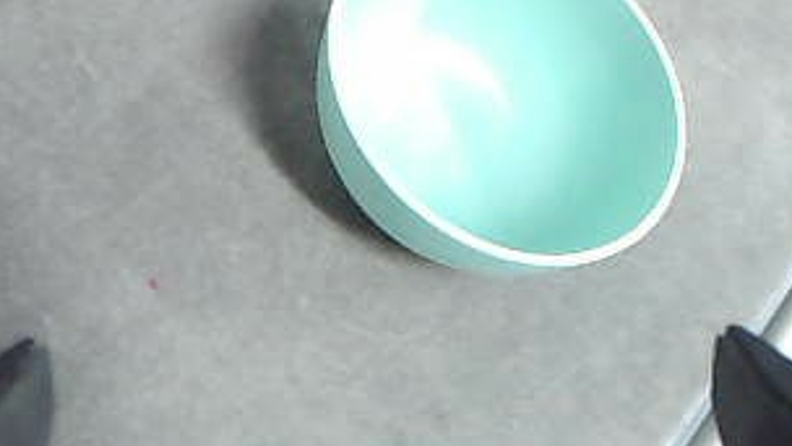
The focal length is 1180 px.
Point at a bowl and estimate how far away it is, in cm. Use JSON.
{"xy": [498, 92], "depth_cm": 42.3}
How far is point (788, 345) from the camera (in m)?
0.421
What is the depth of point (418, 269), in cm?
37.9
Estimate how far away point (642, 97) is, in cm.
38.0
